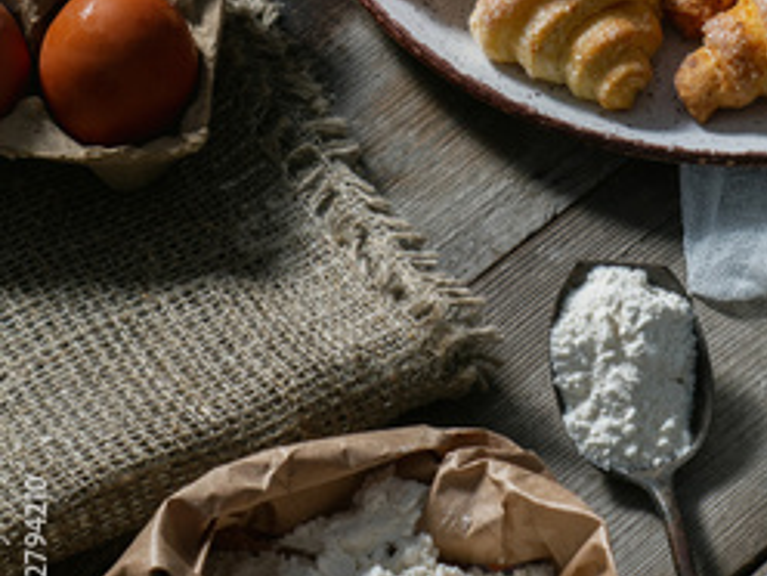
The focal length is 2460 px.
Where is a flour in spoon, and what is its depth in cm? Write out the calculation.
Pixel: (626, 370)
Endpoints: (613, 267), (635, 466)
Apparent span = sqrt((635 - 613)^2 + (466 - 267)^2) = 200 px
Real span ≈ 6.1 cm
Distance from the camera = focal length * real span / apparent span = 2460 * 6.1 / 200 = 75.0 cm
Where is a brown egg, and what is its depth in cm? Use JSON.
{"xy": [119, 66], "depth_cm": 74.9}
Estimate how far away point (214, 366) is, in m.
0.75
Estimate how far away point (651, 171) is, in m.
0.81
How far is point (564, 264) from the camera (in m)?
0.79
